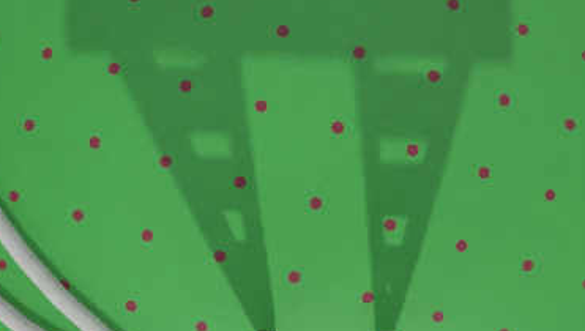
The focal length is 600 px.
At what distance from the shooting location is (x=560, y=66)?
0.160m

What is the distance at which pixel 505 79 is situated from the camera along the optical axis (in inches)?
6.33

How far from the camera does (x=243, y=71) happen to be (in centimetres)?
16.2

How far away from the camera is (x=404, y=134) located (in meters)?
0.162

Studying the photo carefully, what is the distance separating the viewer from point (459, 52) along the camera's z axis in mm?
161

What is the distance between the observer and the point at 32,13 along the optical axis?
6.37 inches

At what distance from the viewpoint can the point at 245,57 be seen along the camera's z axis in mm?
162

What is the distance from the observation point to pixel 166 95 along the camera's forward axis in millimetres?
162
